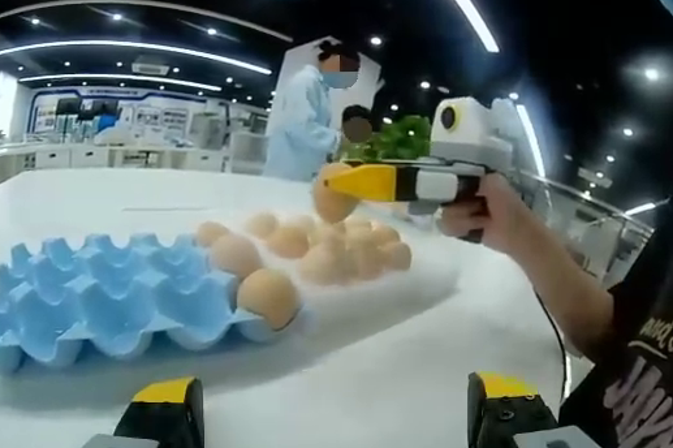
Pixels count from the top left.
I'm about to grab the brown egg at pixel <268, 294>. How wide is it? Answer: 38 millimeters.
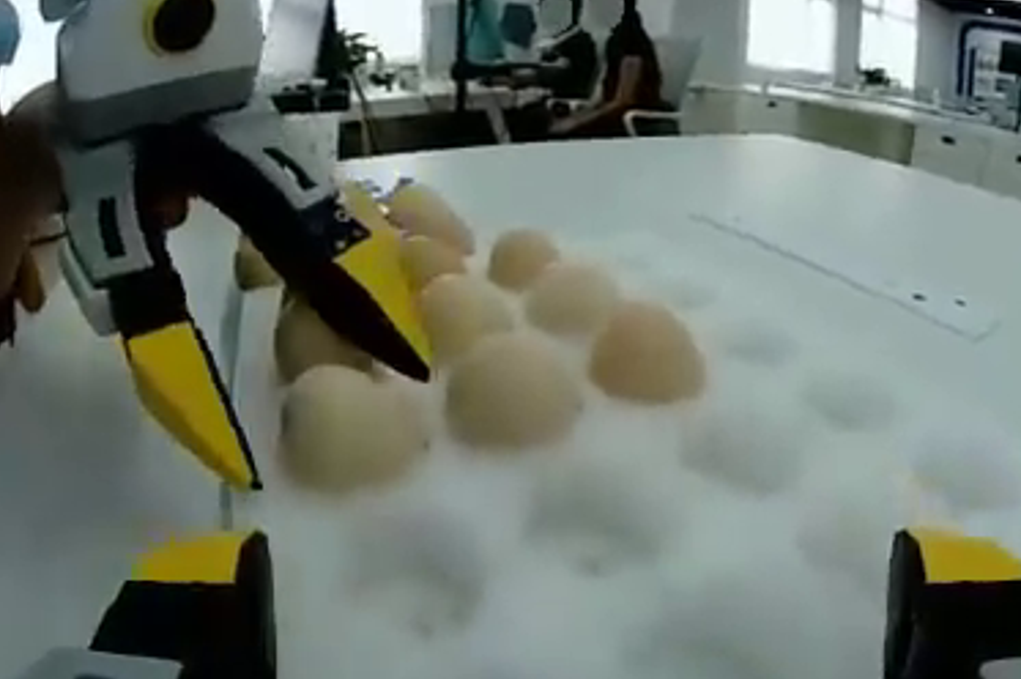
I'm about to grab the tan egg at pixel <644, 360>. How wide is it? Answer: 39 millimeters.
